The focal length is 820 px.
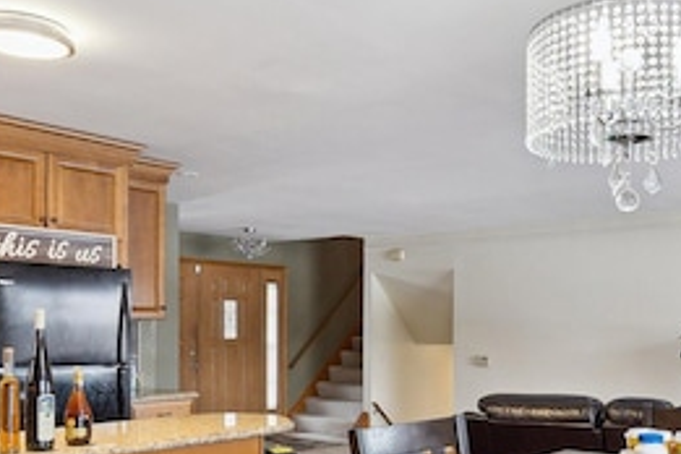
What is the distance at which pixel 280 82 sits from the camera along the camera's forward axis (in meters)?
3.58

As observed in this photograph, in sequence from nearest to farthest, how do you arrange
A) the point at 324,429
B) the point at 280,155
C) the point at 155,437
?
the point at 155,437 → the point at 280,155 → the point at 324,429

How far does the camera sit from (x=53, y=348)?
4023mm

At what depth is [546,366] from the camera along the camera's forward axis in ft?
24.6

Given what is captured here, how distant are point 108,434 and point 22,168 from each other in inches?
74.8

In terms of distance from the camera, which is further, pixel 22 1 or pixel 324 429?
pixel 324 429

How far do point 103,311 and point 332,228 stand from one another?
4.09 metres

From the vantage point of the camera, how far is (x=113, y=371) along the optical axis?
4.23 m

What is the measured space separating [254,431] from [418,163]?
2.51m

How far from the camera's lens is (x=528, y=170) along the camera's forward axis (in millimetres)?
5276

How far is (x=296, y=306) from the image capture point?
10.1 metres

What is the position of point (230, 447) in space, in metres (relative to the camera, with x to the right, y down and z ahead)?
(-0.40, 0.82, 2.98)

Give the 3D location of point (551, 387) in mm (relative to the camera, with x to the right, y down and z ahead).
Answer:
(2008, 1521, 7441)

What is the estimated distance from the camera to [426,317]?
9178mm

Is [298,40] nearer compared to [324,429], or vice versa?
[298,40]

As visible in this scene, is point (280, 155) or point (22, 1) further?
point (280, 155)

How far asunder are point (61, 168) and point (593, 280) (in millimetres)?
4752

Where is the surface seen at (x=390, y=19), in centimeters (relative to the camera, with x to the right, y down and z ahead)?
(18, -68, 286)

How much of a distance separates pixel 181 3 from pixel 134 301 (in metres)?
2.62

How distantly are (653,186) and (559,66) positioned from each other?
22.8 inches

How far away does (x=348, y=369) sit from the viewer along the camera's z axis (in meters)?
9.98

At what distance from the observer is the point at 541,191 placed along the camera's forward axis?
6030 mm

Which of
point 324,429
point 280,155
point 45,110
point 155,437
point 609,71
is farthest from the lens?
point 324,429
